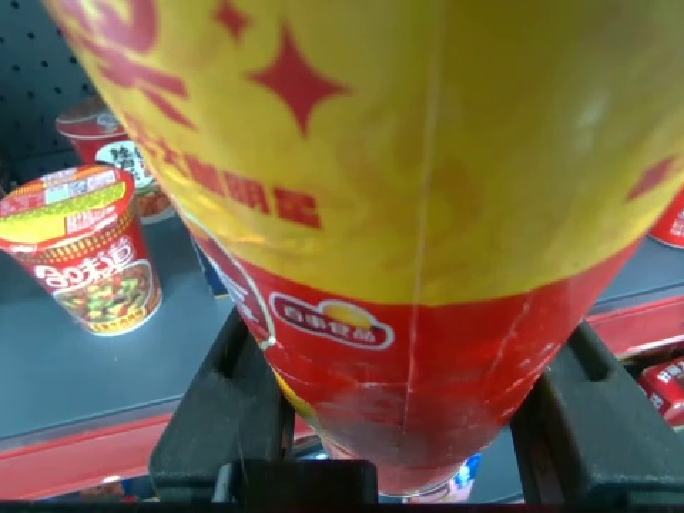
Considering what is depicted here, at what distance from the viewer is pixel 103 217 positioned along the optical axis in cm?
30.1

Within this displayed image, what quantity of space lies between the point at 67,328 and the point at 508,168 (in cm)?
41.2

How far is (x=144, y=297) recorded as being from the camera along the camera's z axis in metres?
0.36

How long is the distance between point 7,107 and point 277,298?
0.51 m

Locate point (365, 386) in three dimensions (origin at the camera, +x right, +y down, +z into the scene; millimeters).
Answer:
(3, 18, 64)

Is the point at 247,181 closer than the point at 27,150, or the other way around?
the point at 247,181

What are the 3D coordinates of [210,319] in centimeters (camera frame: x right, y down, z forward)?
(-10.3, 5.0, 36.6)

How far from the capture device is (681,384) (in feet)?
2.06

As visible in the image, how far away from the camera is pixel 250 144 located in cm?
3.6

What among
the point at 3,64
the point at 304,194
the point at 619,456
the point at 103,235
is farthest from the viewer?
the point at 3,64

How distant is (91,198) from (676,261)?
46.5 cm

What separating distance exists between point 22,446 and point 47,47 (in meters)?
0.33

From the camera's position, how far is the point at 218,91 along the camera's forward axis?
0.03 m

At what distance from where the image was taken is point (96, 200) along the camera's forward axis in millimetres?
315

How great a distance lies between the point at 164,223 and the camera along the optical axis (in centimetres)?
46.1

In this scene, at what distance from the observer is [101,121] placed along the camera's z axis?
403 millimetres

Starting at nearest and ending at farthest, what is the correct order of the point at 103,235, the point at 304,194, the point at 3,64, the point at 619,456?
the point at 304,194, the point at 619,456, the point at 103,235, the point at 3,64

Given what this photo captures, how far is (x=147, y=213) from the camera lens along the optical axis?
17.68 inches

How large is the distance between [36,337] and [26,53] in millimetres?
246

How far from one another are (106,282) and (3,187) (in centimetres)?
21.8

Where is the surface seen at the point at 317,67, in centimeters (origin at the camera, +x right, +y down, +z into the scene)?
(-0.2, -1.2, 3.1)

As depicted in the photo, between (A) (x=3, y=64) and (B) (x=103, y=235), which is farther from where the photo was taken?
(A) (x=3, y=64)

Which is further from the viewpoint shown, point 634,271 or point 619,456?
point 634,271
